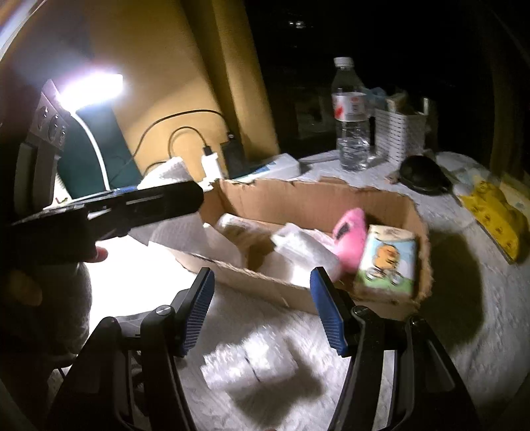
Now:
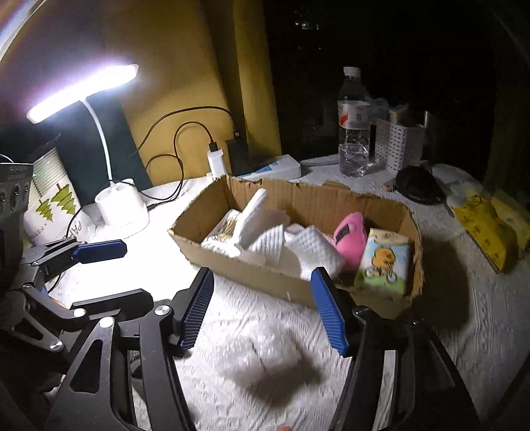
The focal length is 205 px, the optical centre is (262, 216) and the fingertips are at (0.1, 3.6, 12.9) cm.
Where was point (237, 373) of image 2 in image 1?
[228, 384]
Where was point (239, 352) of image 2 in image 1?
[231, 362]
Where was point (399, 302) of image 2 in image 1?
[405, 305]
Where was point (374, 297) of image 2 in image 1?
[377, 302]
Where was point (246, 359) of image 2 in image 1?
[238, 369]
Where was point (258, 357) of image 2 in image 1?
[251, 367]
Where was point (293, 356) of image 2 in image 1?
[289, 366]
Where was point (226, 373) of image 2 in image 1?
[216, 385]
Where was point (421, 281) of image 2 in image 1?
[429, 281]
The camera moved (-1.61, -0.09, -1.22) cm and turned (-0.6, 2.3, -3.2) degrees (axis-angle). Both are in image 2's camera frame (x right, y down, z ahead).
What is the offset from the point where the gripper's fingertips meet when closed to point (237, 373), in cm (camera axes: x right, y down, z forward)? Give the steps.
Same point in image 1: (228, 384)
Lens distortion: too large to triangulate
Estimated depth ~ 11.8 cm
Right of the camera ~ -1.9 cm
Down from the camera ~ 11.6 cm
From the fingertips = (right, down, depth) - fingertips = (-1.9, 11.6, 11.8) - (0.1, 3.6, 12.9) = (-2.0, 8.0, -1.1) cm
If I closed now, would that point be between the fingertips? no
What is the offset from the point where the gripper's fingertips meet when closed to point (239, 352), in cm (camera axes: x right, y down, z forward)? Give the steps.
Same point in image 1: (231, 362)
Lens distortion: too large to triangulate
Estimated depth ~ 13.5 cm
Right of the camera ~ -1.8 cm
Down from the camera ~ 10.7 cm
From the fingertips = (right, down, depth) - fingertips = (-1.8, 10.7, 13.5) - (0.1, 3.6, 12.9) = (-1.9, 7.1, 0.6) cm
If I closed now, would that point be between the fingertips? no
